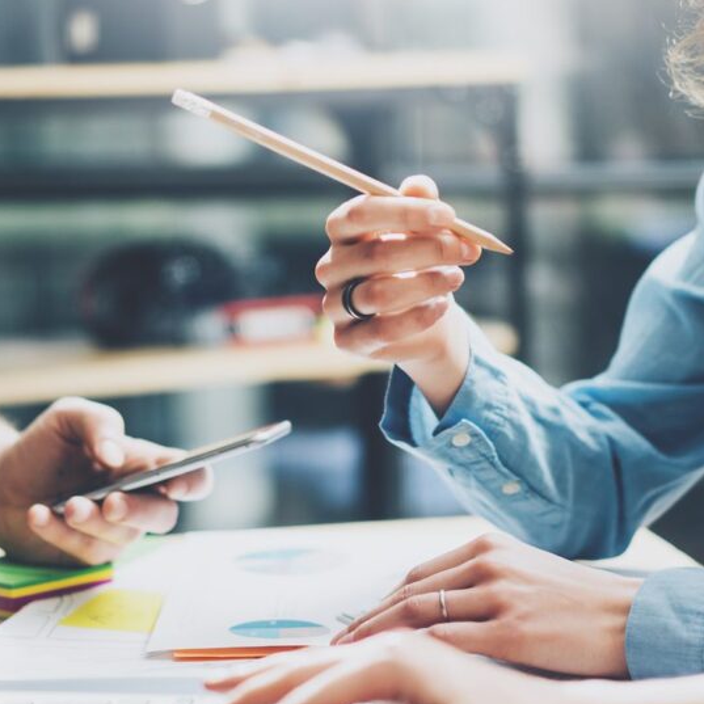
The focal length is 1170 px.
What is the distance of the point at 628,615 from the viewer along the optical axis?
23.8 inches

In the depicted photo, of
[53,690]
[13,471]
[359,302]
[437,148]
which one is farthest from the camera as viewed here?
[437,148]

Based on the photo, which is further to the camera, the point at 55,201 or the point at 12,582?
the point at 55,201

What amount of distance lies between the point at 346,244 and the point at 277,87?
1129 millimetres

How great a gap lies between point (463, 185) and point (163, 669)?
1782 mm

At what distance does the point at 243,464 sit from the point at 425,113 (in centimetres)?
80

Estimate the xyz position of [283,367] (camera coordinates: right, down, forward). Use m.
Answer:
(-0.11, 0.02, 1.80)

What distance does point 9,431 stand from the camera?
0.90 metres

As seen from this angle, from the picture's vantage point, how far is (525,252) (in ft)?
6.51

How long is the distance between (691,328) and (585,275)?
1520mm

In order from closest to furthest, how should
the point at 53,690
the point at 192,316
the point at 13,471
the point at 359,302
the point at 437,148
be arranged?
the point at 53,690, the point at 359,302, the point at 13,471, the point at 192,316, the point at 437,148

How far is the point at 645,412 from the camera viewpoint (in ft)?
3.18

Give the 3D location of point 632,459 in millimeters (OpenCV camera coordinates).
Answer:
(224, 86, 938)

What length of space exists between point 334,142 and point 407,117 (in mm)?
211

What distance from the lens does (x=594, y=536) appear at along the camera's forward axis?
0.89 meters

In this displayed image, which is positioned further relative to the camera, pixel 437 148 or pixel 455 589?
pixel 437 148

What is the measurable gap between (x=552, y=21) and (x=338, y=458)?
1015 millimetres

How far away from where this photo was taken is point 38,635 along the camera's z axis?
2.25 feet

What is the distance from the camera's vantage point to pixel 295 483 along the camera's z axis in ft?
6.95

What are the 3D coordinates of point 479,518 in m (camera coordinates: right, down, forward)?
(0.10, 0.14, 0.96)

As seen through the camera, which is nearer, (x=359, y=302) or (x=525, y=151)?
(x=359, y=302)

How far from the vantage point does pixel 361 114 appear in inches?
80.9

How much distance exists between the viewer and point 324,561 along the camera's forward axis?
832 mm
